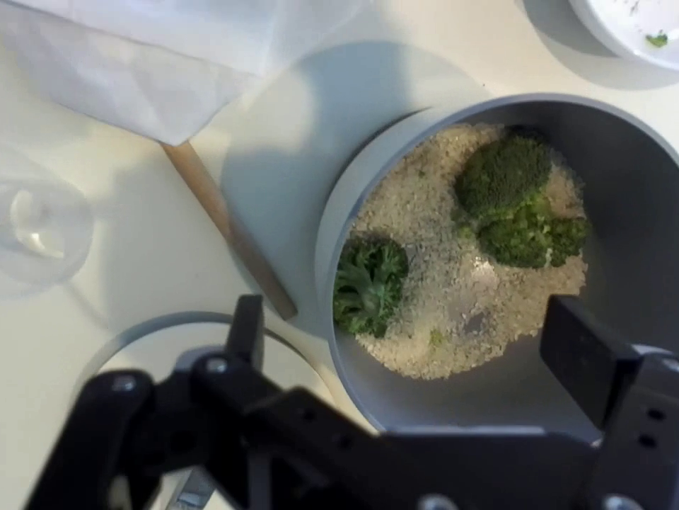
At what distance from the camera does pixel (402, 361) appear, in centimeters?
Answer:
Approx. 37.3 centimeters.
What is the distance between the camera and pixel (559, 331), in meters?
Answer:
Approx. 0.155 meters.
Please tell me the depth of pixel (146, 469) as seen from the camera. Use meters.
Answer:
Approx. 0.105 meters.
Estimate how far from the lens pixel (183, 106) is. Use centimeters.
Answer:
Approx. 33.3 centimeters.
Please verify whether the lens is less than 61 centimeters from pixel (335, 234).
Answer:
Yes.
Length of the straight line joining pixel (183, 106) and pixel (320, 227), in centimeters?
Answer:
Approx. 11.9 centimeters.
